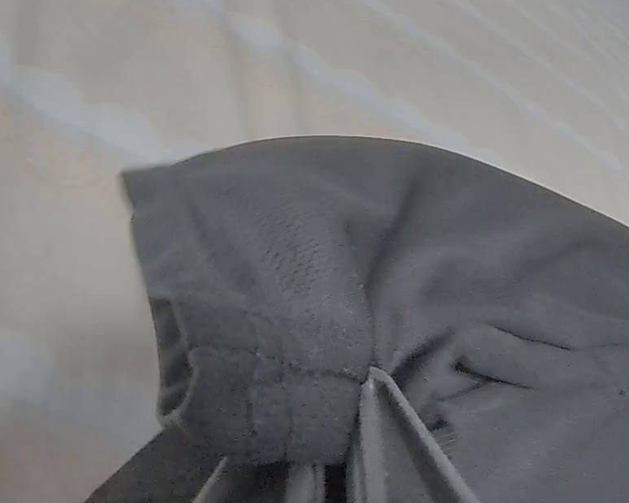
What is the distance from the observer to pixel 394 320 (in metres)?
0.137

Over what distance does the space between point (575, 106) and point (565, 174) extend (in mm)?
99

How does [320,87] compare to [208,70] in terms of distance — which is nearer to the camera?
[208,70]

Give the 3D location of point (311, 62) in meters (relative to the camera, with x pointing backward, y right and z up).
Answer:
(-0.175, -0.002, 0.084)

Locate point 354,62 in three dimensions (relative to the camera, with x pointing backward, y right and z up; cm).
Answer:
(-18.9, 1.9, 9.1)

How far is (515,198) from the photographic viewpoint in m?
0.185

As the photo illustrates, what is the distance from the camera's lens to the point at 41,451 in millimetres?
90

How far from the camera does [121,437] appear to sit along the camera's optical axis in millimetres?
99

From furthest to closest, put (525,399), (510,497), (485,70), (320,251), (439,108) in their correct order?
(485,70), (439,108), (525,399), (510,497), (320,251)

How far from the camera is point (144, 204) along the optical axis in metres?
0.118

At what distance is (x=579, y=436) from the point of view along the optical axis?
0.157 m

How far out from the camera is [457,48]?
0.241m

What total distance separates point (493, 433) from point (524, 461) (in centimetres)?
1.8

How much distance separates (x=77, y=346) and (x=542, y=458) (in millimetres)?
161

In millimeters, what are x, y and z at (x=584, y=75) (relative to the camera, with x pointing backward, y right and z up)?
(-340, 267, 164)

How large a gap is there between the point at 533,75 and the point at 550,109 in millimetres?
34

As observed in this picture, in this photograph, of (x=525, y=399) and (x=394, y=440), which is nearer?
(x=394, y=440)

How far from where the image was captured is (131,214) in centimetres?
11.8

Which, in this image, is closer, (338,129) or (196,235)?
(196,235)

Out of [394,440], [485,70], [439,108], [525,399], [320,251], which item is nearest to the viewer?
[394,440]

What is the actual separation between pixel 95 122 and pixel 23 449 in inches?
3.75

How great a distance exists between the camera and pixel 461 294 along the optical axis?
0.514 feet

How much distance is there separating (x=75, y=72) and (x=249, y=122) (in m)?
0.064
